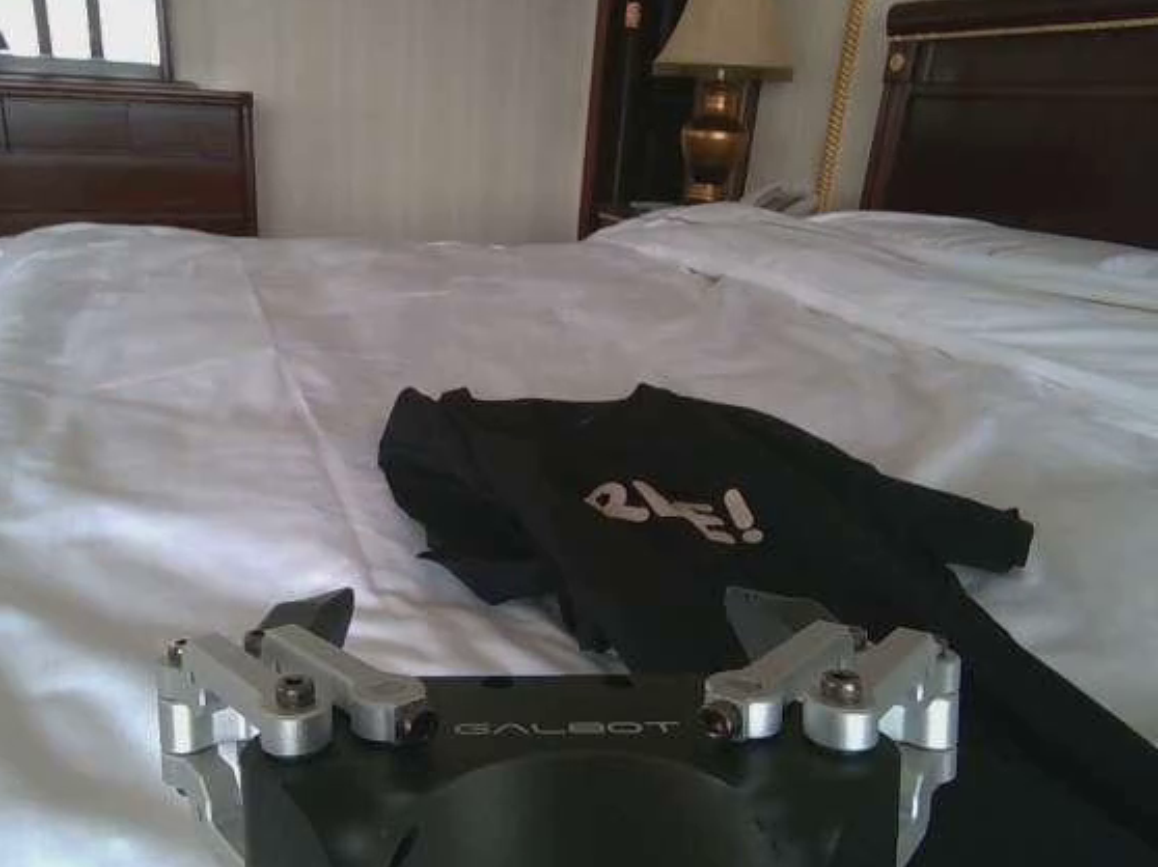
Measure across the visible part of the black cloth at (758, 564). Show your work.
Actual size: about 43.0 cm
Endpoints: (386, 426), (1058, 675)
Size in pixels = sqrt((1058 - 386)^2 + (675 - 426)^2) = 717 px
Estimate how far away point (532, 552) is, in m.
0.471
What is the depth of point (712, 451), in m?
0.654
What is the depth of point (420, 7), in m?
3.372
